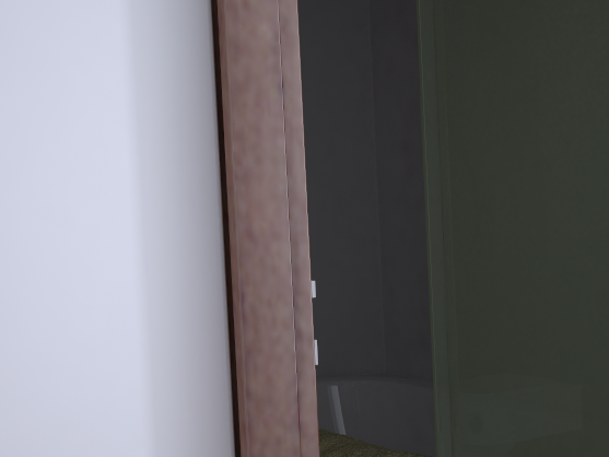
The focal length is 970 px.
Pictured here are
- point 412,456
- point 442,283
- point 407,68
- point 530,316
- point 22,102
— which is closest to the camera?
point 22,102

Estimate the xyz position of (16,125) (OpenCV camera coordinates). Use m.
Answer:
(-0.26, -0.09, 0.88)

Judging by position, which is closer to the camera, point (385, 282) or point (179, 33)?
point (179, 33)

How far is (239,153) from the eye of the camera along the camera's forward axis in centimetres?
92

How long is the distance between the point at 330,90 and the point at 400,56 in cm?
33

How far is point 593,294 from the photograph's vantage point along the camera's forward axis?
1.75 meters

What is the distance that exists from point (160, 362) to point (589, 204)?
1.06 meters

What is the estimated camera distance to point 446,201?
2126 mm

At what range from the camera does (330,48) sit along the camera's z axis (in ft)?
13.4

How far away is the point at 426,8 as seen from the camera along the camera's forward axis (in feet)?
7.01

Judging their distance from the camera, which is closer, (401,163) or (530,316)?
(530,316)

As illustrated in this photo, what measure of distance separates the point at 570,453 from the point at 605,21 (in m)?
0.80

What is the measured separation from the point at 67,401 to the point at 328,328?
320 centimetres

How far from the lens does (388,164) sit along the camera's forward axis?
13.5 feet

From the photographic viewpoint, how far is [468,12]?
6.65 feet

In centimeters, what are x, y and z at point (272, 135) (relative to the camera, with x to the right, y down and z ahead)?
(-3, -9, 94)

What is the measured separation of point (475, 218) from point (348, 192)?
2.10 m

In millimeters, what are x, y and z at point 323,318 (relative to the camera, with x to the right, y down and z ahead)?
(78, 379, 4064)

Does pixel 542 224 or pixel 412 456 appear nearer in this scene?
pixel 542 224

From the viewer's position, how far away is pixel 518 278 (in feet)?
6.33

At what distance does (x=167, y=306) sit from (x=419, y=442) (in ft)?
9.35

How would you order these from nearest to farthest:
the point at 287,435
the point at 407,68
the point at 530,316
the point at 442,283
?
the point at 287,435
the point at 530,316
the point at 442,283
the point at 407,68

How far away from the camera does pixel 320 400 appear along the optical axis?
385cm
